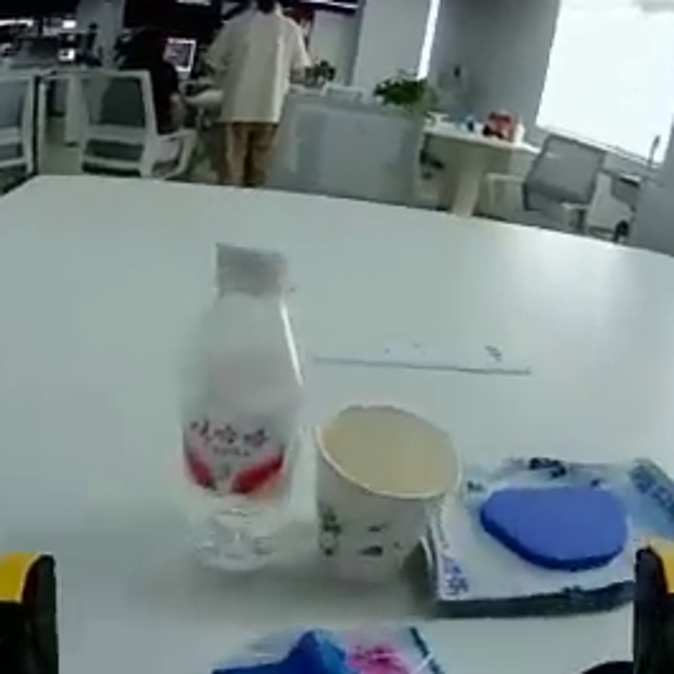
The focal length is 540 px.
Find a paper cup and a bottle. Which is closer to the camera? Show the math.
Paper cup: at (387, 461), depth ≈ 26.3 cm
Bottle: at (245, 390), depth ≈ 21.2 cm
Comparison: 21.2 < 26.3
Answer: bottle
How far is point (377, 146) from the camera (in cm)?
162.8
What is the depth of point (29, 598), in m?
0.079
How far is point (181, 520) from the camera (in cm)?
28.7
